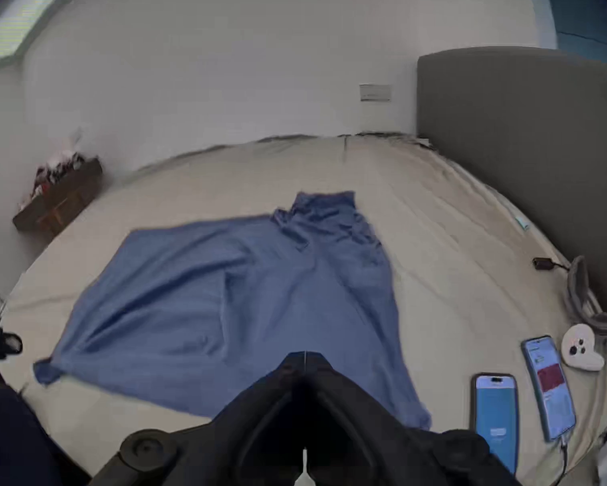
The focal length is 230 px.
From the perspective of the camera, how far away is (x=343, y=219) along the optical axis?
500mm

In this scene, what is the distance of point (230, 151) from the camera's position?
1159 millimetres

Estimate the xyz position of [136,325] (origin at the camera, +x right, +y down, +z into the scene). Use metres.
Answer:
(-0.287, 0.134, 0.305)

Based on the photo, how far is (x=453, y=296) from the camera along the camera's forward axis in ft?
1.01

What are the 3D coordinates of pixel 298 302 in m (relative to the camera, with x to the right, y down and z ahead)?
(-0.008, 0.089, 0.330)

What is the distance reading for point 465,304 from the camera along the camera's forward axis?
0.961 feet

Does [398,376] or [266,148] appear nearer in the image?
[398,376]

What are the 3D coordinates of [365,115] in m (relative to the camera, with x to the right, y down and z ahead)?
(0.350, -0.737, 1.158)

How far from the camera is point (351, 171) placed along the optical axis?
0.76 m

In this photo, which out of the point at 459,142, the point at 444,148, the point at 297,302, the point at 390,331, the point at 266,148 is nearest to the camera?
the point at 390,331

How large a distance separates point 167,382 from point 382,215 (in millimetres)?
527

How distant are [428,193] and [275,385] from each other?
0.69 m

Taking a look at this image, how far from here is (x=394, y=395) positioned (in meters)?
0.21

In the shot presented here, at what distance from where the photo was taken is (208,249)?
45.9cm

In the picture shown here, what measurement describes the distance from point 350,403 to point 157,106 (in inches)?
67.00

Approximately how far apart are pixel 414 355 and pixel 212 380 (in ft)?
0.86

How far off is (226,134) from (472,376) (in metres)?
1.52

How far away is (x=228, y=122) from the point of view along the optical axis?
3.977 feet

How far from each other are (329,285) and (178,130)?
1.46 metres

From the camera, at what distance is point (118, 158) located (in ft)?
4.27

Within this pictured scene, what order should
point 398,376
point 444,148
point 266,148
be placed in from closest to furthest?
1. point 398,376
2. point 444,148
3. point 266,148

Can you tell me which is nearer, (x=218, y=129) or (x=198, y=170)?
(x=198, y=170)

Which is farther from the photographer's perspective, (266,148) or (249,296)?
(266,148)
